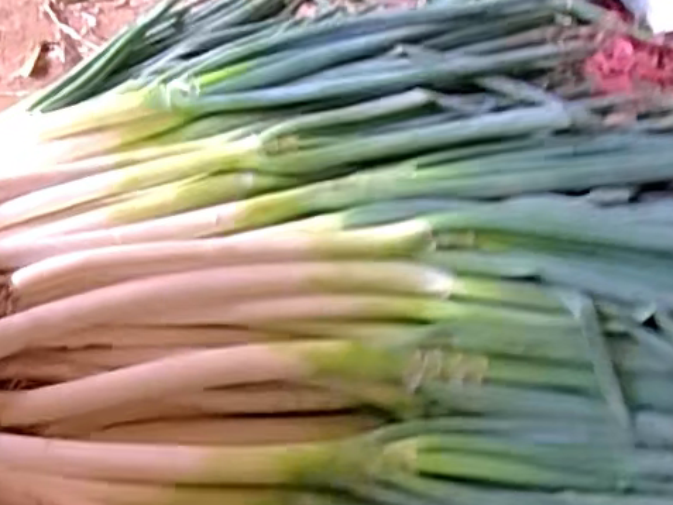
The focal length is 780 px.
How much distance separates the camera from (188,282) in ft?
1.911

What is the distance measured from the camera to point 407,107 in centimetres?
70.0

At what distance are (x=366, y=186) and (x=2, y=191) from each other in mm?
292

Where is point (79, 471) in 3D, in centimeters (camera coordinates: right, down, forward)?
(-17.0, 14.3, 52.5)

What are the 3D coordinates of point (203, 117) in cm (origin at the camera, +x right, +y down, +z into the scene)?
(-12.5, -12.7, 72.1)

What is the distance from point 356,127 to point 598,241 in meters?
0.218

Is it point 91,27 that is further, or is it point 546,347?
point 91,27

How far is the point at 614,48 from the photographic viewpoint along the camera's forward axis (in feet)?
3.957

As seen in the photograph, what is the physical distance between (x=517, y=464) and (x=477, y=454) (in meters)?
0.028

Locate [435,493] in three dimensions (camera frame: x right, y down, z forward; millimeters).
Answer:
(64, 157, 553)

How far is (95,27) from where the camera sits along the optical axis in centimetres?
108.0

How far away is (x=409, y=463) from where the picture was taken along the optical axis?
21.94 inches

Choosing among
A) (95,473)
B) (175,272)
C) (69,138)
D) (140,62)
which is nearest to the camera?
(95,473)

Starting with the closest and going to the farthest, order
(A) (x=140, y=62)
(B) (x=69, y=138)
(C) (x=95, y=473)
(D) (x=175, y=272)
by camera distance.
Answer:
(C) (x=95, y=473) < (D) (x=175, y=272) < (B) (x=69, y=138) < (A) (x=140, y=62)

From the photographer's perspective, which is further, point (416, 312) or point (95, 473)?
point (416, 312)

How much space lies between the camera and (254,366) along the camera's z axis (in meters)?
0.587

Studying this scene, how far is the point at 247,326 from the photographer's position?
0.617 m

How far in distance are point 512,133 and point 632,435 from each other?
263mm

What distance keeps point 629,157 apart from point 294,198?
0.300 meters

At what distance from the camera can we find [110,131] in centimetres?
68.1

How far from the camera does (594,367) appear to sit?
62.1 centimetres

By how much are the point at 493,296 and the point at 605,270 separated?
0.087 metres
